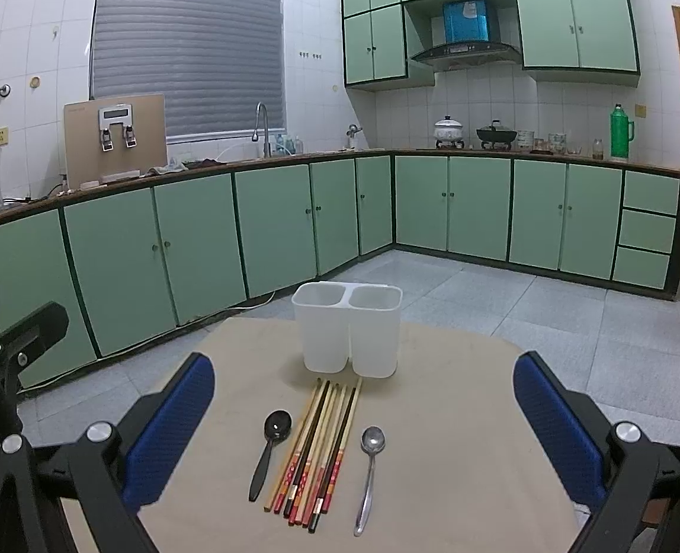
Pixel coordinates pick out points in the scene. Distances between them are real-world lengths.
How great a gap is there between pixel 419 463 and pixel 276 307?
5.342 ft

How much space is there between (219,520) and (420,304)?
1684 millimetres

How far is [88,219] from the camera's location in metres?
1.229

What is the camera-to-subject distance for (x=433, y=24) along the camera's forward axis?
7.991 feet

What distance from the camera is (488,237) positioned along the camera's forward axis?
2.285 m

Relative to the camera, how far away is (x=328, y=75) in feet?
8.692

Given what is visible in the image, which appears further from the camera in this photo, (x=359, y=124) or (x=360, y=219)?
(x=359, y=124)

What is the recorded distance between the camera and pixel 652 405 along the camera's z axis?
34.69 inches

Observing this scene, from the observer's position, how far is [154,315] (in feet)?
5.070

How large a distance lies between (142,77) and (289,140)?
1165 mm

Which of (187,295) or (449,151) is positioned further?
(449,151)

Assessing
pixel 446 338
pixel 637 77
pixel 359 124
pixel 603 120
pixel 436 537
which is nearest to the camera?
pixel 436 537

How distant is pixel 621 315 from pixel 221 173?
218.8cm

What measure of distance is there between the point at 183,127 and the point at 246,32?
2.718ft

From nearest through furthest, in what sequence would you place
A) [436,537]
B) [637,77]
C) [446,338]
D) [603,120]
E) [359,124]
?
[436,537], [446,338], [637,77], [603,120], [359,124]

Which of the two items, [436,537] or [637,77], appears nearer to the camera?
[436,537]

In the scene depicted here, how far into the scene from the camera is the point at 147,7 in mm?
1495

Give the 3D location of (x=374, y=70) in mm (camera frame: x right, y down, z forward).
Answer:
(257, -1636, 2560)

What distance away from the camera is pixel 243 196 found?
177.0cm

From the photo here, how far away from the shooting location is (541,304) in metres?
1.745

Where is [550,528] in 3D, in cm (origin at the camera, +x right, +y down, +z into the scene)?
(19.5, 24.9, 24.3)

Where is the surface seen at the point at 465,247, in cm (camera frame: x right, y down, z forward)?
(87.6, -19.9, 243.7)

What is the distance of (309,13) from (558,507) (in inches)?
123.82
